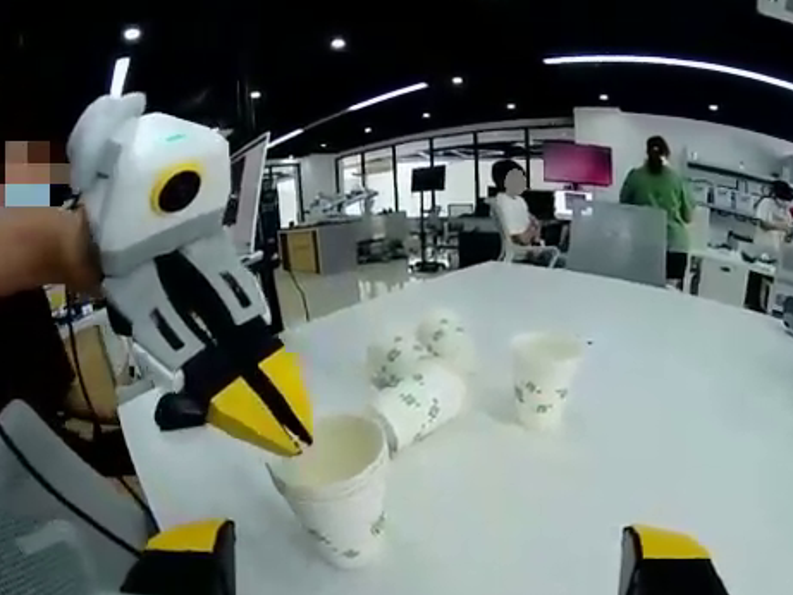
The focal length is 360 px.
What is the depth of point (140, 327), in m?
0.131
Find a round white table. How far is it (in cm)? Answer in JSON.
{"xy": [700, 480], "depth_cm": 25.4}
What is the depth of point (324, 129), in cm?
491.1
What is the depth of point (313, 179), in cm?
516.4
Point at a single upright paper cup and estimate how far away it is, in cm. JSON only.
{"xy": [540, 379], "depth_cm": 33.0}
